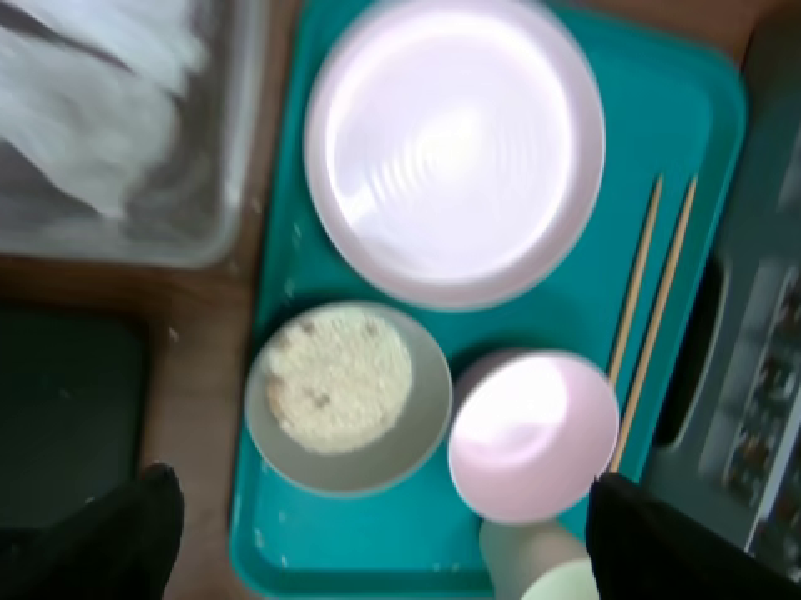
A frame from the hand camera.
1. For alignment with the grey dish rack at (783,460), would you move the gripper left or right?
right
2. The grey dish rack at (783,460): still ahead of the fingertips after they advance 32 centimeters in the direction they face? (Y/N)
N
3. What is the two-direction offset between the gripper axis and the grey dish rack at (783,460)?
right 24.4 centimeters, down 16.1 centimeters
